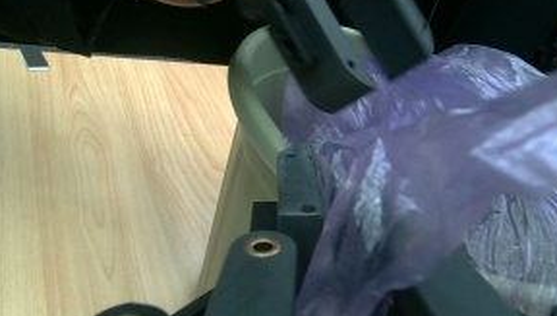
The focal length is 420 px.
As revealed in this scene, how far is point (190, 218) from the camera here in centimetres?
37.6

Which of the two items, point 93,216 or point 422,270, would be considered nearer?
point 422,270

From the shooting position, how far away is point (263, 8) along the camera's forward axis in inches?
5.32

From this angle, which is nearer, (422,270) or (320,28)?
(422,270)

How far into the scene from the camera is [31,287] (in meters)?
0.284

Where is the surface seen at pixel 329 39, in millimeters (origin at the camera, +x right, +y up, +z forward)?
(15, 35, 123)

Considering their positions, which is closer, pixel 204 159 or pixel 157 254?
pixel 157 254

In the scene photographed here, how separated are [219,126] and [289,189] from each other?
0.418 m

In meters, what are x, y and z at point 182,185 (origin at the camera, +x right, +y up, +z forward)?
(-0.091, -0.026, 0.404)

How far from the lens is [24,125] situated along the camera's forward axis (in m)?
0.392

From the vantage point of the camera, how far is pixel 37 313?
0.273m

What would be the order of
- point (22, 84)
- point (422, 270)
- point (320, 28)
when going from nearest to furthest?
point (422, 270)
point (320, 28)
point (22, 84)

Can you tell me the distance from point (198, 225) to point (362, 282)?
0.315m

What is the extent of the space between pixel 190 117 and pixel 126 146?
0.094 metres

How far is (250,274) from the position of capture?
0.063 metres

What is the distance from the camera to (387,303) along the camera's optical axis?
0.068 m

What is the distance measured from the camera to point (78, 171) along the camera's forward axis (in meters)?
0.374

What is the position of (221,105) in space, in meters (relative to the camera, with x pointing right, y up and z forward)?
(-0.072, 0.066, 0.532)

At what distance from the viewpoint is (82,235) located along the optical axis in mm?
326

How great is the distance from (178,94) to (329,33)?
41.9cm

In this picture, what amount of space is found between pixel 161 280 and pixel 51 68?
0.969 ft

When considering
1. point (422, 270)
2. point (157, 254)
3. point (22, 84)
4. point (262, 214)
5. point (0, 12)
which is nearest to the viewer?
point (422, 270)

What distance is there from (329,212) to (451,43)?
1.720 m
